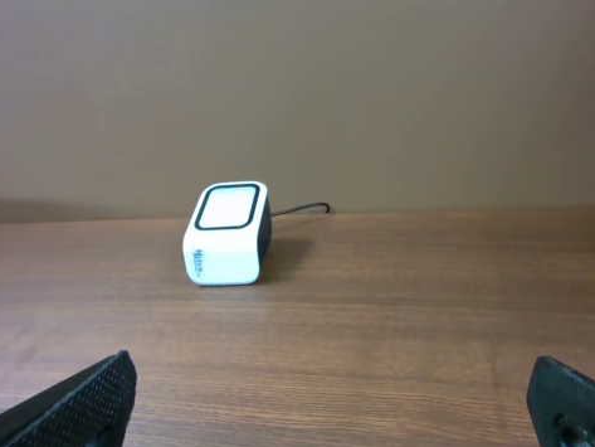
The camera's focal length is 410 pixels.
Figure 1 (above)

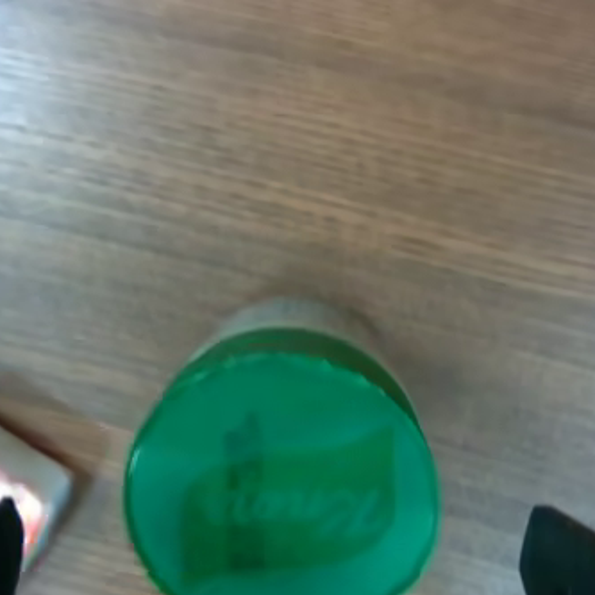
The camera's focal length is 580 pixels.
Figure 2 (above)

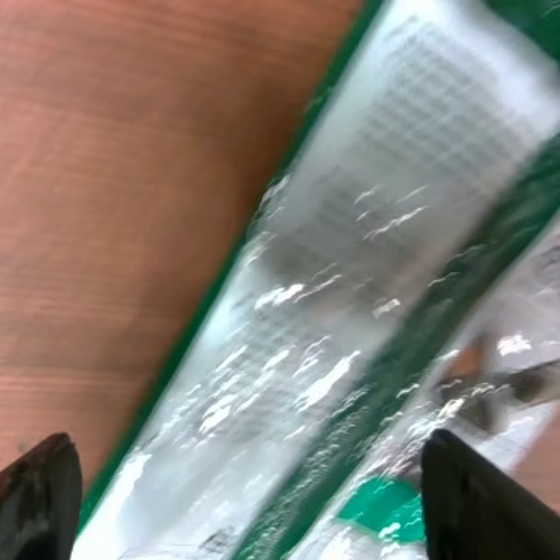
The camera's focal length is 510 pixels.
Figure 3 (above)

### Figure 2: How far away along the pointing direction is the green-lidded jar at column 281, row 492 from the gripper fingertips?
The axial distance from the jaws to the green-lidded jar at column 281, row 492 is 0.016 metres.

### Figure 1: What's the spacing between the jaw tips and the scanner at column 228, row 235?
The gap from the gripper tips to the scanner at column 228, row 235 is around 0.392 metres.

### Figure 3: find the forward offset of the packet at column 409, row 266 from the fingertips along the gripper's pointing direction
The gripper's remaining advance to be level with the packet at column 409, row 266 is 0.057 metres.

